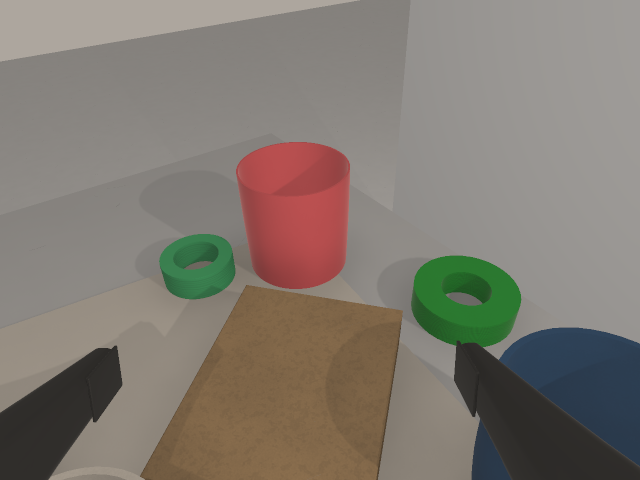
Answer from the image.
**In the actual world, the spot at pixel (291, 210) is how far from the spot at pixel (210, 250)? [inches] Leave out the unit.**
4

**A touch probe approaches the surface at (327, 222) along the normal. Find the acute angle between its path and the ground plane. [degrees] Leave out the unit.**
1

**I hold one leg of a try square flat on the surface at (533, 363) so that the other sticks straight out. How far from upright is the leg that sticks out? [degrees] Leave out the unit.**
89

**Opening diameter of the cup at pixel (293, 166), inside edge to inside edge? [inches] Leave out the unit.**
3

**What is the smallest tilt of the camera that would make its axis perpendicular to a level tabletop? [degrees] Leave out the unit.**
53

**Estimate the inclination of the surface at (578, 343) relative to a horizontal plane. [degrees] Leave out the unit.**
90

